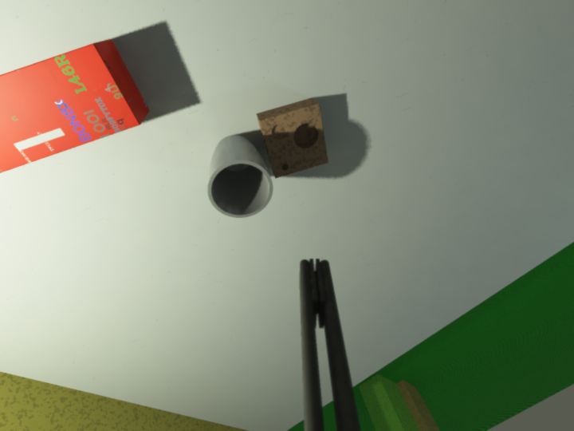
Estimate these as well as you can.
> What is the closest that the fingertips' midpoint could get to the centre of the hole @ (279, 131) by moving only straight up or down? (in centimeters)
4.3cm
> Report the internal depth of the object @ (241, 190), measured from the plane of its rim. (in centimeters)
9.5cm
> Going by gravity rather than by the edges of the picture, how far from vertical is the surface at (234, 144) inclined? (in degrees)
5 degrees
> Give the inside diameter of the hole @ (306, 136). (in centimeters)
3.0cm
